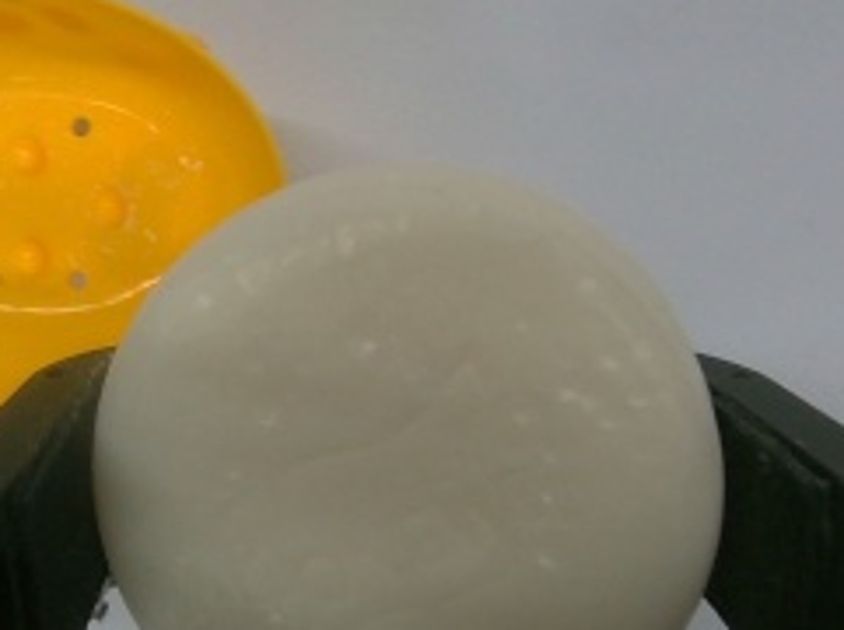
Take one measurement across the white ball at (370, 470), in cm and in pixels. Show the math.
Actual size ≈ 6.6 cm
Opposite edges: (96, 470), (719, 470)
Apparent size = 719 - 96 = 623 px
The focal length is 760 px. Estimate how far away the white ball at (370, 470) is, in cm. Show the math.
Depth = focal length * actual size / apparent size = 760 * 6.6 / 623 = 8.1 cm
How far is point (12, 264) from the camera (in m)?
0.165
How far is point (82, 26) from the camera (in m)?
0.127
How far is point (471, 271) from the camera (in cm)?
7.3
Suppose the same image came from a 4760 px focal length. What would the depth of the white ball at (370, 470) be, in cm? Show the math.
Depth = focal length * actual size / apparent size = 4760 * 6.6 / 623 = 50.4 cm
